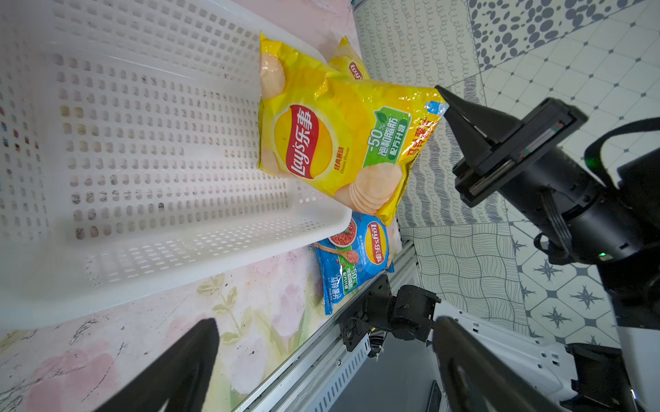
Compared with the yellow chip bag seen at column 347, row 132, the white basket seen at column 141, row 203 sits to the left in the photo.
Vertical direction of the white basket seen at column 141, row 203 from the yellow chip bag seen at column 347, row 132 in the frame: down
